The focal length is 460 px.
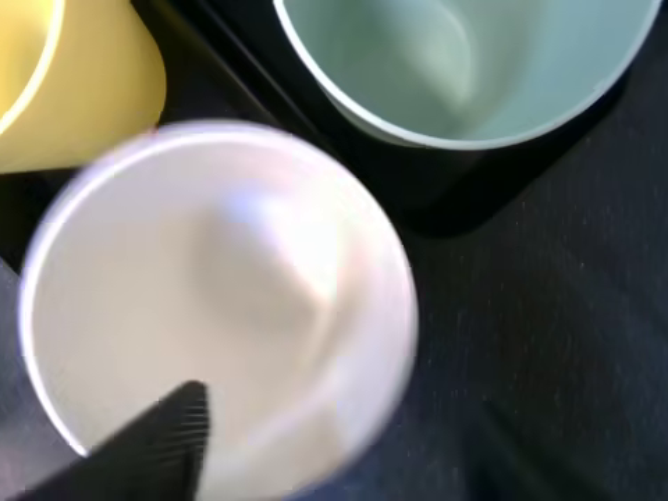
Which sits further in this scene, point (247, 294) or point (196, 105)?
point (196, 105)

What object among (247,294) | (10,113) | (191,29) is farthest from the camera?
(191,29)

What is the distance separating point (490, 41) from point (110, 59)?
0.122 metres

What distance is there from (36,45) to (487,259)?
174 millimetres

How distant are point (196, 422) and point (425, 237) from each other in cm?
10.3

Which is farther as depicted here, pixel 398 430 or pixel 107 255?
pixel 398 430

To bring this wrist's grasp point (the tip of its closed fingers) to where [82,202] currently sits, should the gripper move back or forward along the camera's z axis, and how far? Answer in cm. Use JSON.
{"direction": "back", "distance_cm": 2.1}

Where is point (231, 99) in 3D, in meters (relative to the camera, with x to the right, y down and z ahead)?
(-0.036, -0.053, 0.161)

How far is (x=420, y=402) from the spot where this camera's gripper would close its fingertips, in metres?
0.082

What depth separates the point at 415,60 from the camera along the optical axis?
0.167 metres

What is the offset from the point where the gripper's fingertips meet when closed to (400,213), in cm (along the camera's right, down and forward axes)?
(2.3, -4.5, 6.4)

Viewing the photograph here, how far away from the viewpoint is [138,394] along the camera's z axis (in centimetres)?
9.6

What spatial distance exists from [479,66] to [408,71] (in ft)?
0.082

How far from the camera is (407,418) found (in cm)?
17.1

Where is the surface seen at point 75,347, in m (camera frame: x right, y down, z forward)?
(-0.049, 0.018, 0.086)

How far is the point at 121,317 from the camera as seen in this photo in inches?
3.85

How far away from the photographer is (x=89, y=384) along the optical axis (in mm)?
87

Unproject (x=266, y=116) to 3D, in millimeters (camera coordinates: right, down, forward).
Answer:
(-24, -47, 161)

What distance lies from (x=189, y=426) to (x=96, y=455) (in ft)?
0.071

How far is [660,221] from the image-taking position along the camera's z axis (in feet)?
0.536

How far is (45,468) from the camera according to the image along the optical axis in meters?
0.171

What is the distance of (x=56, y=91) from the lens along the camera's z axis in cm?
8.4

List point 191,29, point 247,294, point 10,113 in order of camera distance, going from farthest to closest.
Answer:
point 191,29 > point 247,294 > point 10,113

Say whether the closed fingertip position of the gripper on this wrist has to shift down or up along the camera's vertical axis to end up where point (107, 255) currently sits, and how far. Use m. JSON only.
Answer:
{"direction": "up", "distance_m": 0.031}

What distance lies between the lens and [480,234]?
164 millimetres

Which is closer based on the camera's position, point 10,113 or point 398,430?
point 10,113

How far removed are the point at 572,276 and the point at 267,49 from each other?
0.136m
